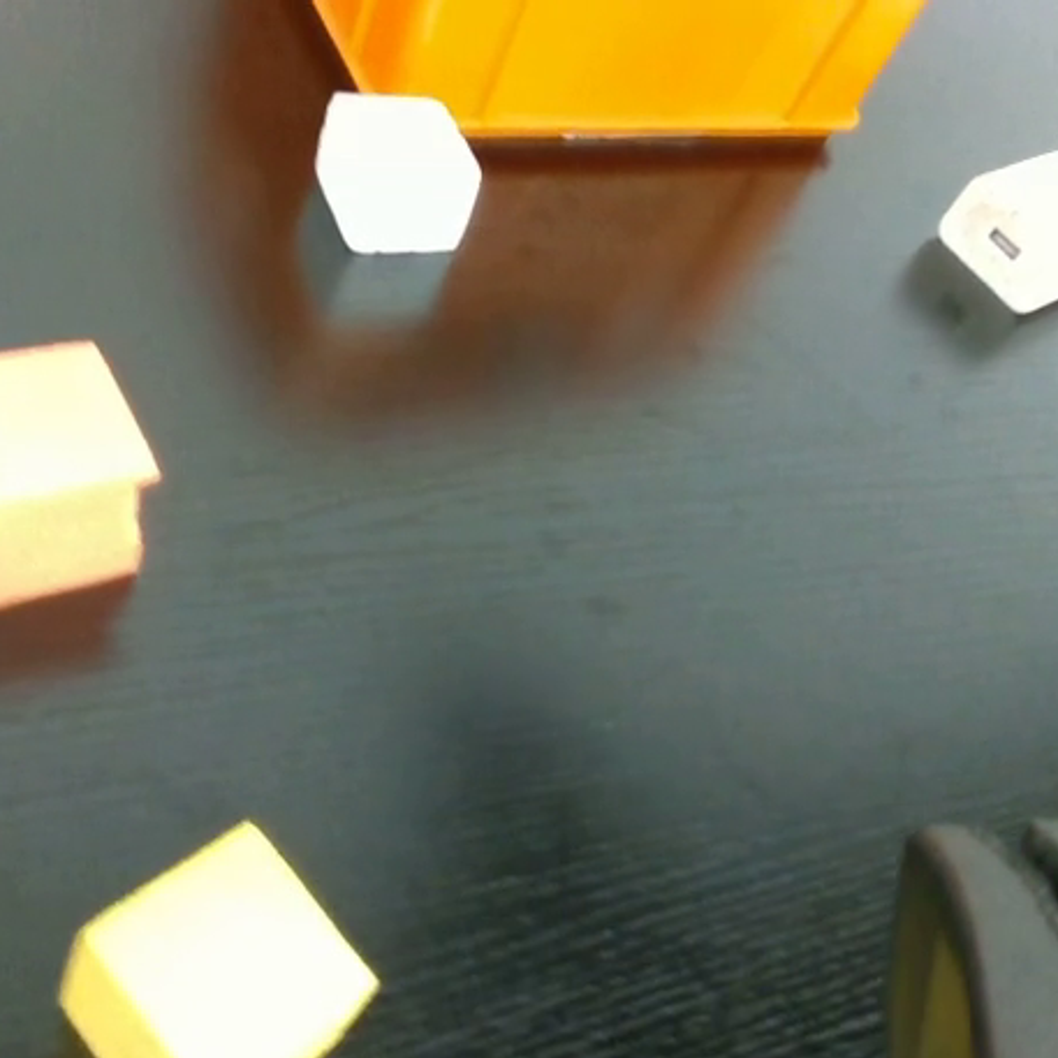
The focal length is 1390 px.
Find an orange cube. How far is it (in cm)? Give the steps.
Location: (35, 461)
Edges: (8, 353), (67, 589)
Size in pixels = √((67 - 8)² + (589 - 353)²) = 243 px
Physical size ≈ 5.2 cm
Distance = focal length · physical size / size in pixels = 1390 · 5.2 / 243 = 29.7 cm
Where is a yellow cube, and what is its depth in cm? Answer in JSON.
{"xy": [216, 982], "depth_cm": 23.4}
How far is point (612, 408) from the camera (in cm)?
40.8
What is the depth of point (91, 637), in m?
0.31
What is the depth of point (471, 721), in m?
0.33
